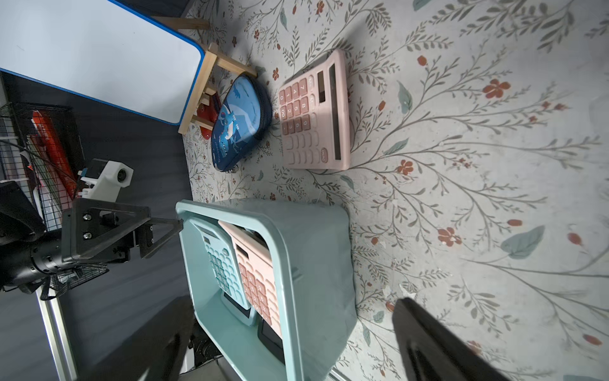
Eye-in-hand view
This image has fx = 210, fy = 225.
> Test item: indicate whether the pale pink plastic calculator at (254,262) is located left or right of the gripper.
left
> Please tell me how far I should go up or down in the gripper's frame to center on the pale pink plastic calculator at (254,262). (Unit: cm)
10.5 cm down
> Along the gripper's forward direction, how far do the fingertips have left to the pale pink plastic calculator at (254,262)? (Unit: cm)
13.1 cm
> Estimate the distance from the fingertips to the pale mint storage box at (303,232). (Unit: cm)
12.0 cm
